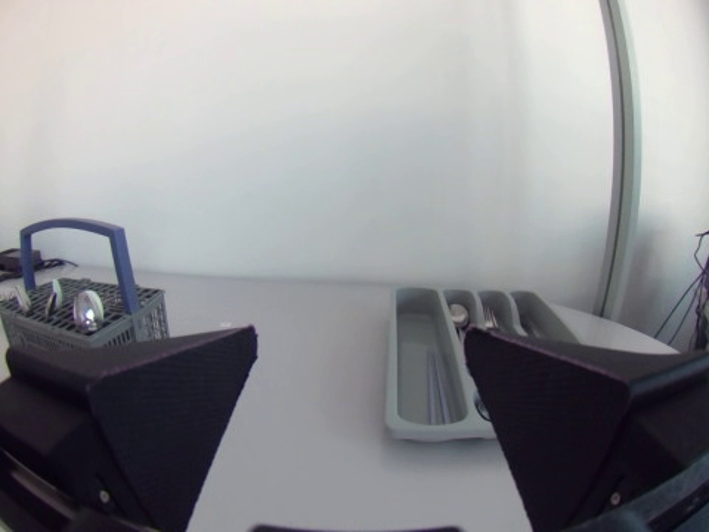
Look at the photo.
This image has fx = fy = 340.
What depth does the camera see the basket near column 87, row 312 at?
24.1 cm
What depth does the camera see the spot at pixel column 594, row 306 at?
62.8 cm
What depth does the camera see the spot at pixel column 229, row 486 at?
23.3 cm
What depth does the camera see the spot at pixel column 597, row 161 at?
72.5 cm
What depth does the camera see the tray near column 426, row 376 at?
42.2 cm
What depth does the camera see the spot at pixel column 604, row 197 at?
75.0 cm
